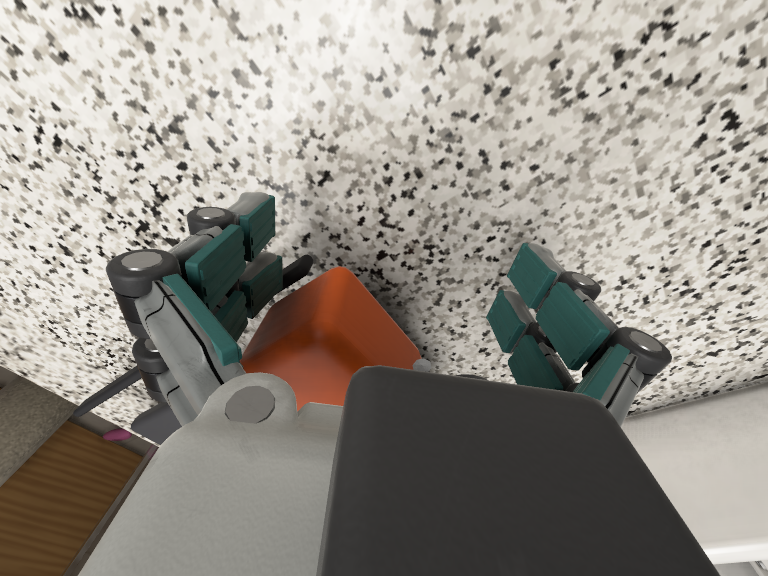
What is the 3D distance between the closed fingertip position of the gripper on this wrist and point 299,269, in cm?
4.7

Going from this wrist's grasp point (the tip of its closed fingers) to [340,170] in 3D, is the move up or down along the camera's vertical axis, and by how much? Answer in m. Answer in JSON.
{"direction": "up", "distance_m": 0.053}

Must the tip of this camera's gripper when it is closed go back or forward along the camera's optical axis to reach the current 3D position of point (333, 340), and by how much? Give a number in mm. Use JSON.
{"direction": "back", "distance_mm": 40}

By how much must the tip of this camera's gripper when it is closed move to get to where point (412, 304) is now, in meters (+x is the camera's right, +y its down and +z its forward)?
(0.016, 0.023, 0.065)

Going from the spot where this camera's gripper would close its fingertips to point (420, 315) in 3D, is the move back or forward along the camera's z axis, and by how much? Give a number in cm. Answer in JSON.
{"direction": "forward", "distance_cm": 7.0}

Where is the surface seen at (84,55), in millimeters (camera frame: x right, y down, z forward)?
(-141, -109, 142)

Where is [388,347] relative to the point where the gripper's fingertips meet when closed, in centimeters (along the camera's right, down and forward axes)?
(-0.3, 3.8, -1.2)

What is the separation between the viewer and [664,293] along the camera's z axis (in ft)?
0.644

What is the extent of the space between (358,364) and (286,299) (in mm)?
54

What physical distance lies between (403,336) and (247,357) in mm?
75

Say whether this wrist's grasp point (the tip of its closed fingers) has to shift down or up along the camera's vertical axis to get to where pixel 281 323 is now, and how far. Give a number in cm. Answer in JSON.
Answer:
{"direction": "down", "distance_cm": 2.6}

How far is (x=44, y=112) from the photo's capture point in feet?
0.515

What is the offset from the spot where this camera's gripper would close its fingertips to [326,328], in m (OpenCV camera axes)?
(-0.025, 0.025, -0.041)

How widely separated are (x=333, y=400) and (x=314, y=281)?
53 mm

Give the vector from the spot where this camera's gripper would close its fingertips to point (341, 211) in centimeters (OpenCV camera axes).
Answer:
(-3.0, -3.4, 2.8)

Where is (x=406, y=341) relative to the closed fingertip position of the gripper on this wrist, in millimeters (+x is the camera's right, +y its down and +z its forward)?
(7, 39, 9)

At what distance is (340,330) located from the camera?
0.111 metres

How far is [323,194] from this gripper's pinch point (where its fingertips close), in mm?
63

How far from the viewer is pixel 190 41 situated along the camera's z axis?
13.6cm

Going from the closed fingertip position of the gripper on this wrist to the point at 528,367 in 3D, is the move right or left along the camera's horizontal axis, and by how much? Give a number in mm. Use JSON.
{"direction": "right", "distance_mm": 56}
